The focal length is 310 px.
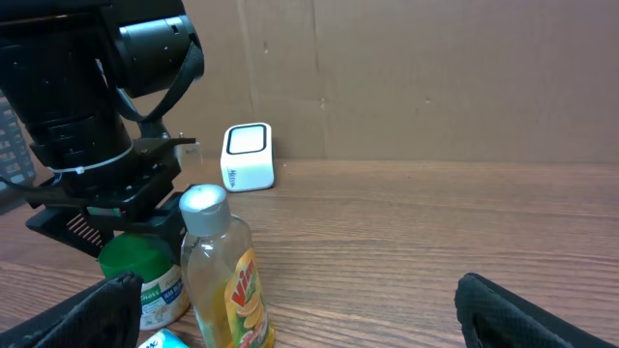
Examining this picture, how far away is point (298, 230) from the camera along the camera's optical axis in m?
0.437

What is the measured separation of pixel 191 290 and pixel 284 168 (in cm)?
42.1

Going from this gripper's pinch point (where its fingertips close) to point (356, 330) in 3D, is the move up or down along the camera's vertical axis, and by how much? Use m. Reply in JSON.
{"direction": "down", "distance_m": 0.110}

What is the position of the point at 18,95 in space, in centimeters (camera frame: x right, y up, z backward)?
(-17.9, 4.8, -19.3)

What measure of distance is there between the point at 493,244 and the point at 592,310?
0.343ft

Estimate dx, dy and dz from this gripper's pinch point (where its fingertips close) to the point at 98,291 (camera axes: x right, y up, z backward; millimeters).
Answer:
(-51, 6, 19)

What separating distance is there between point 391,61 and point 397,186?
0.709ft

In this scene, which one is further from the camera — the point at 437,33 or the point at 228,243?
the point at 437,33

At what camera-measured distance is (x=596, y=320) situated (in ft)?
0.892

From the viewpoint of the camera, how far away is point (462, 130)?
557 mm

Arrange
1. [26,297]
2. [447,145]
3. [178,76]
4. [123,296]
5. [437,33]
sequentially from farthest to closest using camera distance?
[447,145] > [437,33] > [26,297] > [178,76] > [123,296]

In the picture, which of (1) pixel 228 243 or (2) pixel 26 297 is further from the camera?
(2) pixel 26 297

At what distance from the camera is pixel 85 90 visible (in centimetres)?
21.0

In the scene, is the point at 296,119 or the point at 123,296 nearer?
the point at 123,296

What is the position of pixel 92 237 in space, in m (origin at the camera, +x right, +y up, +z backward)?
(-0.202, -0.061, -0.294)

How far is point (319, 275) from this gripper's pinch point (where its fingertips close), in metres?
0.273

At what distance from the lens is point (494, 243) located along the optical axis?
0.372 m

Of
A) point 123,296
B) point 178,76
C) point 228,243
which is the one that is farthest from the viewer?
point 178,76

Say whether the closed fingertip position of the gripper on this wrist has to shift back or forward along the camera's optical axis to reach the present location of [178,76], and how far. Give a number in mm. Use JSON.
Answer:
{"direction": "forward", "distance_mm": 141}

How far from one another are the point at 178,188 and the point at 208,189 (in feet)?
1.407

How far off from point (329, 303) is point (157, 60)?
0.267 metres

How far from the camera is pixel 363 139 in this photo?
0.618 meters

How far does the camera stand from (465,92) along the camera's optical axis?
1.735 feet

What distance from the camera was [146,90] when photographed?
0.761 ft

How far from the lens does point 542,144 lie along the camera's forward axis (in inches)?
20.90

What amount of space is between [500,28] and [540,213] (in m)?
0.283

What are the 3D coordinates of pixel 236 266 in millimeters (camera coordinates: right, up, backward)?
(-49, -66, -219)
